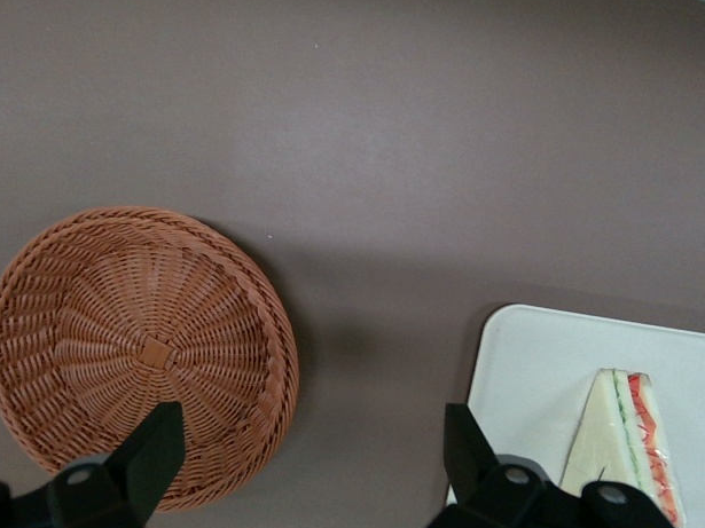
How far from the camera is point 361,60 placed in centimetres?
40.9

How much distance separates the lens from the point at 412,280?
0.437 metres

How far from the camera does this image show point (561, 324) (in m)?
0.437

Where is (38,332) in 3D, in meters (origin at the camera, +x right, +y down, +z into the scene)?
(-0.308, 0.067, 0.432)

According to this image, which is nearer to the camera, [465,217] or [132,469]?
[132,469]

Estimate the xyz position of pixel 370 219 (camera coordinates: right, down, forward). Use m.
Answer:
(0.018, -0.043, 0.430)

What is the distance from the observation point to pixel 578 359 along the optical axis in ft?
1.452

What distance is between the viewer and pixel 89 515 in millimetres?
91

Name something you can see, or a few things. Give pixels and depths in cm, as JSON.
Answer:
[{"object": "sandwich", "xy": [625, 438], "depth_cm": 40.3}, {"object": "tray", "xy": [531, 381], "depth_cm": 44.7}, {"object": "basket", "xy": [130, 353], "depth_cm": 44.1}]

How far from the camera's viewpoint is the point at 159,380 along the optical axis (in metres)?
0.444

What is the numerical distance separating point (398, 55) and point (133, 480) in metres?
0.397

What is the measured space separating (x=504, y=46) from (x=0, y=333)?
532mm

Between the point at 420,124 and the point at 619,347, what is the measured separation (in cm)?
29.5

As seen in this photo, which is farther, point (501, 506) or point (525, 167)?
point (525, 167)

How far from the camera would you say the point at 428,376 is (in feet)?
1.481

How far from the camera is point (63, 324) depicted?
0.440 m

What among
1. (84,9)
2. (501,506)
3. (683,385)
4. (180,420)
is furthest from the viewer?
(683,385)

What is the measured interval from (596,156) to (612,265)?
0.106 metres
